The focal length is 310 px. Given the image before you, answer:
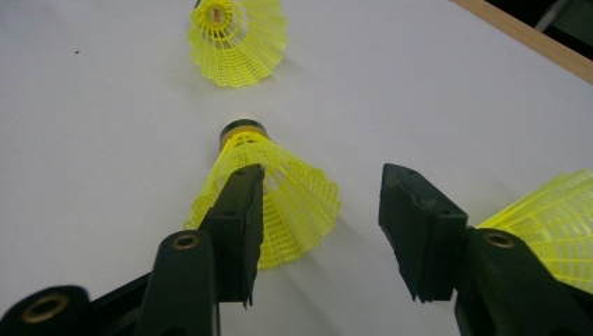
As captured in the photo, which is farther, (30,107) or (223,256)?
(30,107)

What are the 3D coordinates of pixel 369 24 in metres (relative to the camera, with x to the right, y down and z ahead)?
(0.068, -0.132, 0.278)

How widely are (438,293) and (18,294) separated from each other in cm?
16.0

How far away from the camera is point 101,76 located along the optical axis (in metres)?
0.197

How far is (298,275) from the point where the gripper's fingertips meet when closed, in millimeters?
57

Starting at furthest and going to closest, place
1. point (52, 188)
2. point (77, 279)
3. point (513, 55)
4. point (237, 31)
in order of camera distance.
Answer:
point (513, 55)
point (237, 31)
point (52, 188)
point (77, 279)

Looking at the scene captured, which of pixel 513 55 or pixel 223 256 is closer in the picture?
pixel 223 256

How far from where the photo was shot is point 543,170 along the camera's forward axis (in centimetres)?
20.9

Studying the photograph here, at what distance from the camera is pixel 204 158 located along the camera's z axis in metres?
0.174

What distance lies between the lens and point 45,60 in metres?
0.197

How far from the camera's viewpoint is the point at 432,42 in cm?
27.7

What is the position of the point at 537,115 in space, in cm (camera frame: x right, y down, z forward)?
(19.4, -4.2, 24.1)

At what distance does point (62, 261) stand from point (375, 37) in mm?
270

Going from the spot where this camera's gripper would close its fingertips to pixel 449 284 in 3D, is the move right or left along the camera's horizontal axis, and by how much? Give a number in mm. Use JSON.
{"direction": "right", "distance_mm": 29}

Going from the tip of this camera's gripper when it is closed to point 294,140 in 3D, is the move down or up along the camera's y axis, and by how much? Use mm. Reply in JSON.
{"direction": "up", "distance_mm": 24}

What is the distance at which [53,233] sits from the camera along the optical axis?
0.140 meters

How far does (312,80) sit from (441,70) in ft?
0.379

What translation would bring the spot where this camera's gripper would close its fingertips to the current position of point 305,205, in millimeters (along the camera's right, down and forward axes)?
(-4, 12, 41)

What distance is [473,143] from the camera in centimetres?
21.3

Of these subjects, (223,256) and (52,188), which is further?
(52,188)

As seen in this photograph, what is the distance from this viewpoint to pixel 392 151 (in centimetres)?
19.8

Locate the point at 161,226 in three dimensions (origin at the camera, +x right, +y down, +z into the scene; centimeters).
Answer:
(-6.6, 2.9, 14.9)

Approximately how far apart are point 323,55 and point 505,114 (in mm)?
150

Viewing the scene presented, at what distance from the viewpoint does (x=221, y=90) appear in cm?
20.5

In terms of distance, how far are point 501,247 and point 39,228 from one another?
0.180 meters

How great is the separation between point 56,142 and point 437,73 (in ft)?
0.891

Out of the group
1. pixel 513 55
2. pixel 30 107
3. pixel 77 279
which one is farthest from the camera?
pixel 513 55
